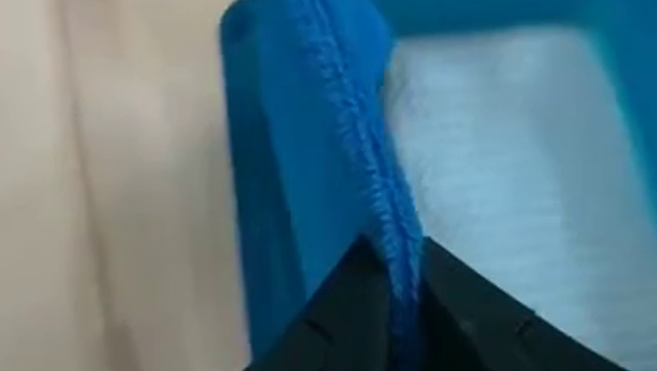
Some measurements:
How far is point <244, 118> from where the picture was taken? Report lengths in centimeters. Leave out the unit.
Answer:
30.0
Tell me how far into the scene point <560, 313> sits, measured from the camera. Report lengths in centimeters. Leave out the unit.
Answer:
24.9
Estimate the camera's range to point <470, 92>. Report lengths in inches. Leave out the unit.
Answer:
11.2
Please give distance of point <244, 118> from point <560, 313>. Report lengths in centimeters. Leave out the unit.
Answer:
16.3
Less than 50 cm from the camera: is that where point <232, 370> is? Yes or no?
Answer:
Yes
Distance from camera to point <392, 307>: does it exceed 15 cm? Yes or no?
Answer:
No
